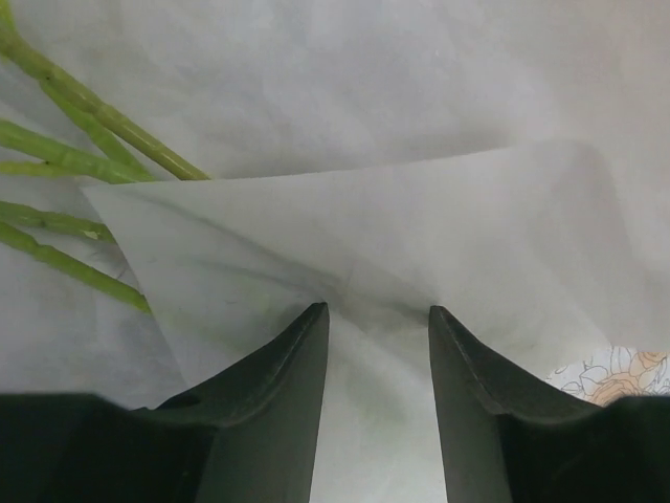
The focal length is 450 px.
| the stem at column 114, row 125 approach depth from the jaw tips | 2 centimeters |
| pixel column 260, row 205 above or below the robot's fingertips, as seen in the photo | above |
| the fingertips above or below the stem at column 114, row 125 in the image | below |
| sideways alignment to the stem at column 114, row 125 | left by 7 centimeters |
